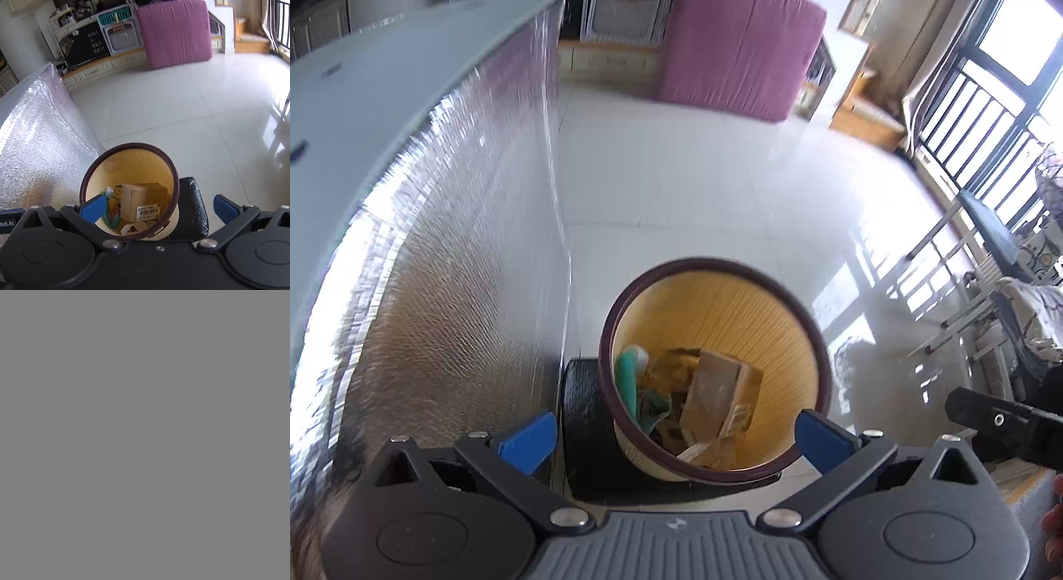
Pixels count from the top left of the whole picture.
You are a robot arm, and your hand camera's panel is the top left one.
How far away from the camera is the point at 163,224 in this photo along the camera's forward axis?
11.93 inches

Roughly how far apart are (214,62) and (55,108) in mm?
1832

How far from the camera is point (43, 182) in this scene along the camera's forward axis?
36.8 cm

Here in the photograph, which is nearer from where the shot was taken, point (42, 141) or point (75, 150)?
point (42, 141)

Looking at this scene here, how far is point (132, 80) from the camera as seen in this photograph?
175.9 cm

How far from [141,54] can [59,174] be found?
73.07 inches

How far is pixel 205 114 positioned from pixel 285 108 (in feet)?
2.446

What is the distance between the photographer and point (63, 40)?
1.647m

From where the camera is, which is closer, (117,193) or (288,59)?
(117,193)

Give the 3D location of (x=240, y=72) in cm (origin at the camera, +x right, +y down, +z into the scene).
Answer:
(98.6, -79.6, 143.7)

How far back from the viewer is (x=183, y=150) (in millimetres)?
1027

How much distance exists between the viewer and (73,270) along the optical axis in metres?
0.041

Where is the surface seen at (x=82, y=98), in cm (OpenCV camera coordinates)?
(-75.4, -56.0, 183.8)

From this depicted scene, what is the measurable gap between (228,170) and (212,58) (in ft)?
5.055

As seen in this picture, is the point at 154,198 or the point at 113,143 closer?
the point at 154,198

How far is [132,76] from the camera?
1.824 metres

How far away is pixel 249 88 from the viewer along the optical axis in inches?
49.02
